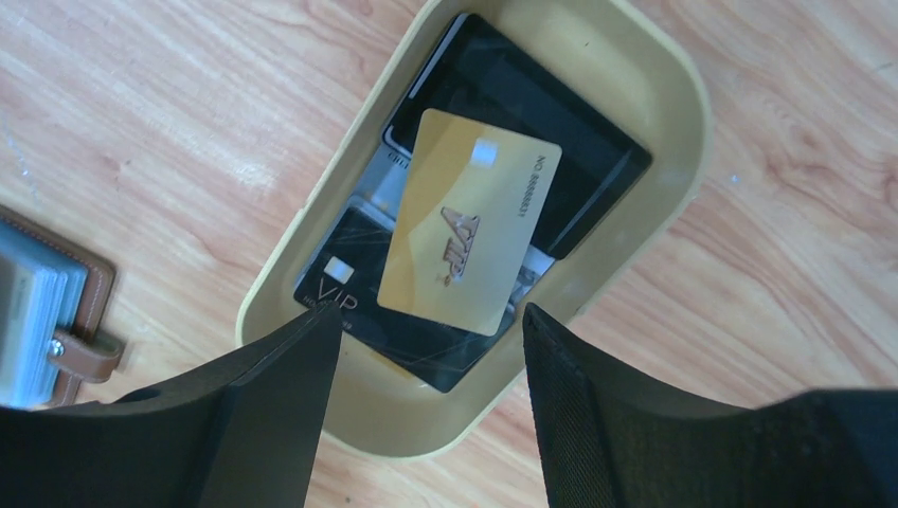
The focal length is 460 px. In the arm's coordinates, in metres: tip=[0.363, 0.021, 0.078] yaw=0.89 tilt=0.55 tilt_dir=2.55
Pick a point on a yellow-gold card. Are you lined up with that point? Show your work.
Yellow-gold card: at (481, 171)
Spot straight below the gripper: (437, 265)
Error right in the image ≈ 0.018 m
Error up in the image ≈ 0.040 m
Image right, in the arm's axes = (cos(yaw), sin(yaw)) = (cos(0.89), sin(0.89)) = (0.629, 0.777)
Image up, in the arm's axes = (-sin(yaw), cos(yaw)) = (-0.777, 0.629)
Move = error right × image right + error up × image up = 0.018 × (0.629, 0.777) + 0.040 × (-0.777, 0.629) = (-0.020, 0.039) m
Target = tip + move = (0.363, 0.021) + (-0.020, 0.039) = (0.343, 0.060) m
Distance to move = √((-0.020)² + 0.039²) = 0.044 m
Lined up (within 0.02 m)? 0.044 ≥ 0.02, so no
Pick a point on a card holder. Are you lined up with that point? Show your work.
Card holder: at (85, 351)
Spot straight below the gripper: (437, 265)
Error right in the image ≈ -0.175 m
Error up in the image ≈ -0.051 m
Image right, in the arm's axes = (cos(yaw), sin(yaw)) = (cos(0.89), sin(0.89)) = (0.629, 0.777)
Image up, in the arm's axes = (-sin(yaw), cos(yaw)) = (-0.777, 0.629)
Move = error right × image right + error up × image up = -0.175 × (0.629, 0.777) + (-0.051) × (-0.777, 0.629) = (-0.070, -0.168) m
Target = tip + move = (0.363, 0.021) + (-0.070, -0.168) = (0.293, -0.147) m
Distance to move = √((-0.070)² + (-0.168)²) = 0.182 m
Lined up (within 0.02 m)? 0.182 ≥ 0.02, so no
